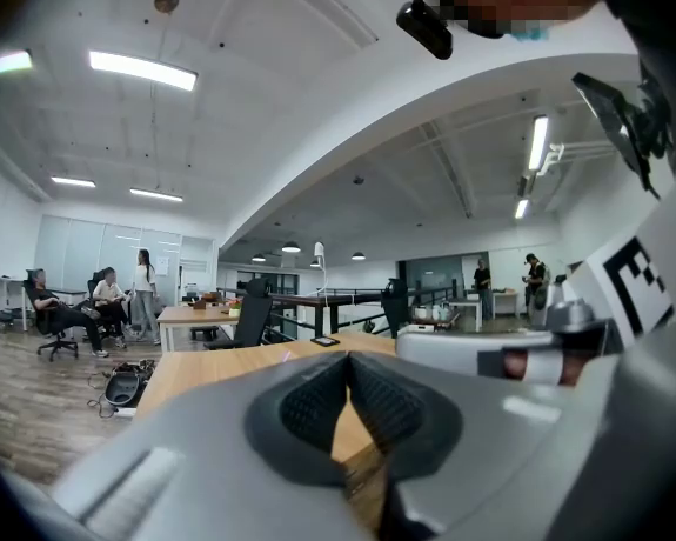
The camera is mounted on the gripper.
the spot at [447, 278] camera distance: 4.87 m.
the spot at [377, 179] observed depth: 3.38 m.
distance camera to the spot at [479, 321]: 2.86 m.
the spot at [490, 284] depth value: 4.34 m.
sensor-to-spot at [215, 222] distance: 4.16 m.
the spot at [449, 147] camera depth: 2.29 m.
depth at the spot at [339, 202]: 4.31 m.
